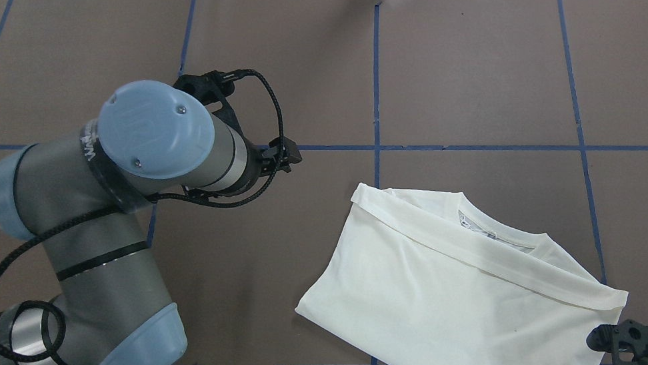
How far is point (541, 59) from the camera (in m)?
0.98
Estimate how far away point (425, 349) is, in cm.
74.4
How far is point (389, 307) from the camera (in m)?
0.77
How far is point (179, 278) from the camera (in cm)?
80.3
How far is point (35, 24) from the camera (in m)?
0.99
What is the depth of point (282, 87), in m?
0.94
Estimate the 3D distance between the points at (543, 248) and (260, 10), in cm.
77.3
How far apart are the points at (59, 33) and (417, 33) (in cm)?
75.7
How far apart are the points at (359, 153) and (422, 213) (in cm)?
17.2
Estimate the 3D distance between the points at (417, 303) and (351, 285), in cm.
11.5
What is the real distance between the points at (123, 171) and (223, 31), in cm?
70.7
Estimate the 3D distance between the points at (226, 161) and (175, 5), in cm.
75.8
